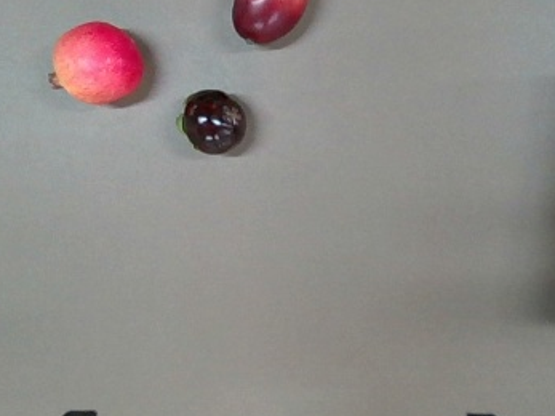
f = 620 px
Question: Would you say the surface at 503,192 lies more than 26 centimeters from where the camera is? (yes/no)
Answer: Yes

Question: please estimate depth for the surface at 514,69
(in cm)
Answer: About 58.8 centimeters

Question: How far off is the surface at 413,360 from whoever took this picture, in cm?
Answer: About 63.4 centimeters

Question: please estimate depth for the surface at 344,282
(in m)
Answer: About 0.631 meters

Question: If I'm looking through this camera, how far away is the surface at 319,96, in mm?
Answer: About 612 millimeters

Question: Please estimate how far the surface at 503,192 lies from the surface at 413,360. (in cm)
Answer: About 19.5 centimeters

